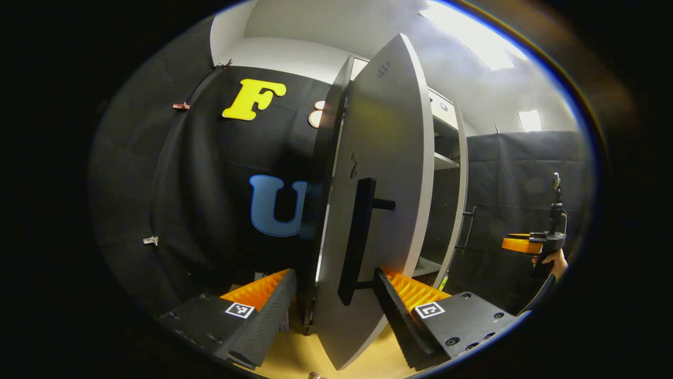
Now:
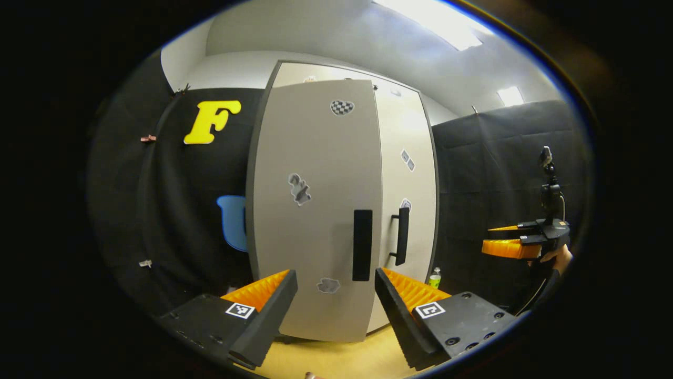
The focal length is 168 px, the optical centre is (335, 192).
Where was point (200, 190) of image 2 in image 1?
[232, 166]
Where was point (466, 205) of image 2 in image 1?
[475, 216]
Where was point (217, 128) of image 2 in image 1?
[260, 107]
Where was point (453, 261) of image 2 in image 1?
[455, 267]
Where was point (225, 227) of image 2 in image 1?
[253, 209]
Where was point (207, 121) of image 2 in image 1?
[250, 99]
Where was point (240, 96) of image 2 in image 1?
[284, 80]
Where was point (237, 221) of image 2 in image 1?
[269, 204]
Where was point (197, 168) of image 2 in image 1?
[233, 143]
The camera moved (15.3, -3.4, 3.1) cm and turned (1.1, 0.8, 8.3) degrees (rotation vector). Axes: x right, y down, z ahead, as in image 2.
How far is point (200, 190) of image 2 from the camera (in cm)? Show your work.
In image 1: (232, 166)
Lens distortion: too large to triangulate
Estimated depth ≈ 58.6 cm
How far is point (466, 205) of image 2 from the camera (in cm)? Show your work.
In image 1: (475, 216)
Lens distortion: too large to triangulate
Estimated depth ≈ 95.8 cm
